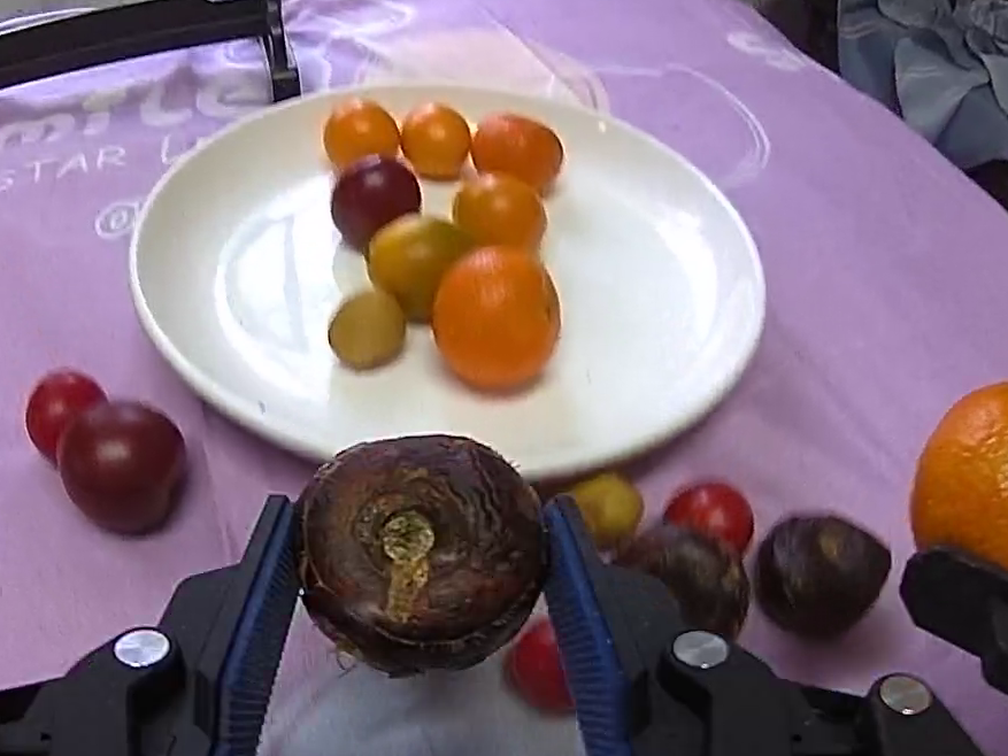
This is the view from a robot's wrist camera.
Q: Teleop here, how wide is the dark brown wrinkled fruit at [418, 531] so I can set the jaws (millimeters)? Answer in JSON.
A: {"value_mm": 38}
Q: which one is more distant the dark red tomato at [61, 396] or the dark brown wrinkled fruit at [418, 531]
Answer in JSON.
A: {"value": "dark red tomato"}
